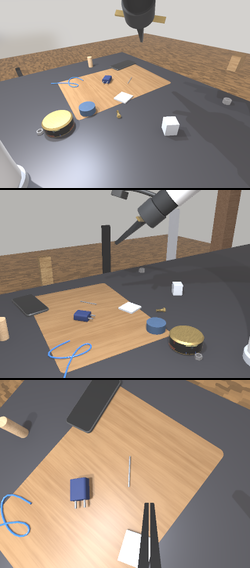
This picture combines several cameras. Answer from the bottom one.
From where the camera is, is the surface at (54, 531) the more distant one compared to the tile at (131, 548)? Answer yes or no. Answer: yes
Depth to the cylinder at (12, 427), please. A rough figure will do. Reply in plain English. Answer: 40 cm or so.
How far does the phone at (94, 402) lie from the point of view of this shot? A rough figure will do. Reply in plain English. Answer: Somewhere near 41 cm.
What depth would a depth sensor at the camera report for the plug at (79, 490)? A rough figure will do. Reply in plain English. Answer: 35 cm, roughly.
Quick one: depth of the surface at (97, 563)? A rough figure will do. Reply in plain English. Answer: Roughly 34 cm from the viewpoint.
